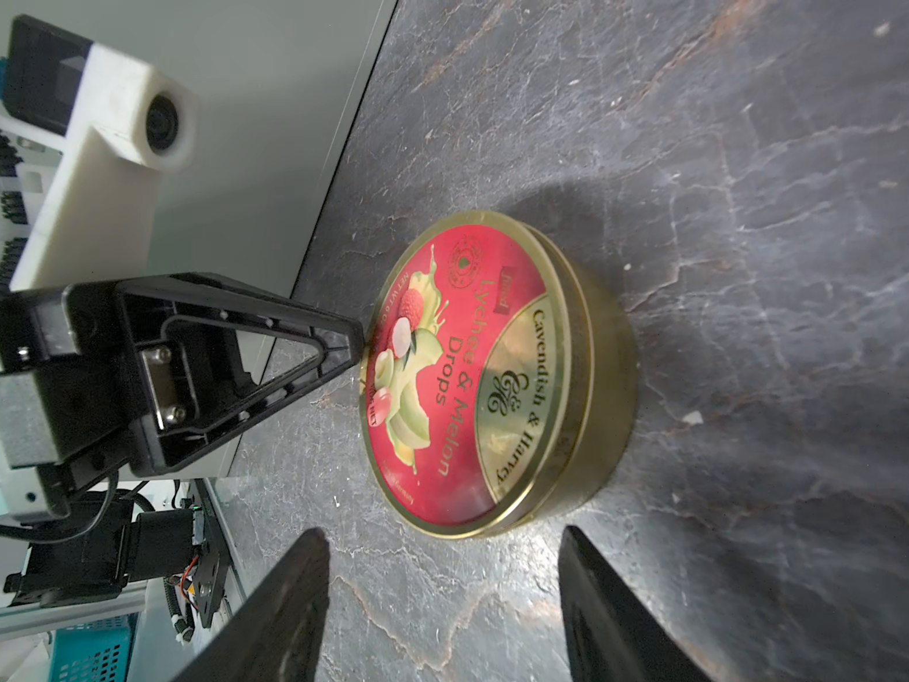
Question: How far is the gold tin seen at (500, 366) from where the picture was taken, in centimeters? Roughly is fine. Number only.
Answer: 11

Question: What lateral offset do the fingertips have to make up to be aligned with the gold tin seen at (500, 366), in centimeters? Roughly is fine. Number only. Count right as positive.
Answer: 2

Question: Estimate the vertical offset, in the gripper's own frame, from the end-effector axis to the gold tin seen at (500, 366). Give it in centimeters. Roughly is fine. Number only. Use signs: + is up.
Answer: 3

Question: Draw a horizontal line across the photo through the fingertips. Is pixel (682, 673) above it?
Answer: no

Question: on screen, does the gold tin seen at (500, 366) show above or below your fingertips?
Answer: above

